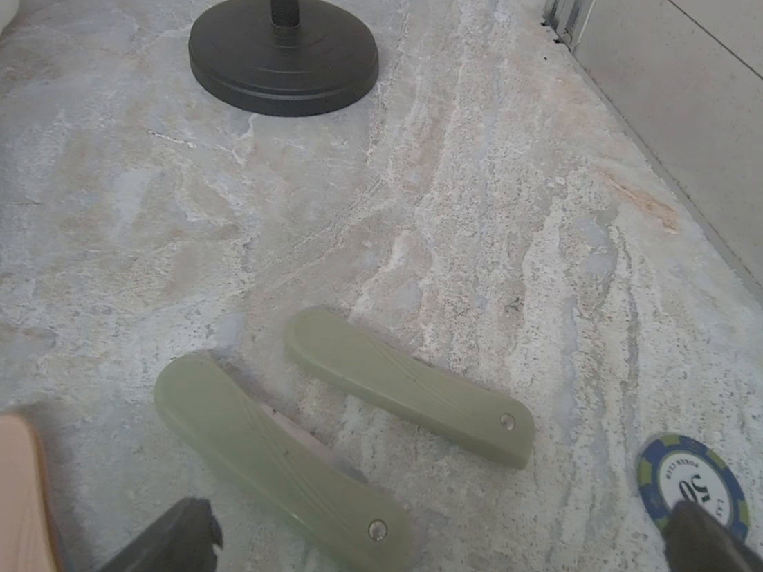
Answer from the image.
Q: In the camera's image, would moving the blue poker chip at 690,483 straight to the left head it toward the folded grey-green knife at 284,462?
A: yes
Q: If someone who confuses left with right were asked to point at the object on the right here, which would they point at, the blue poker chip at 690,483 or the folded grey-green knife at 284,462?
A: the folded grey-green knife
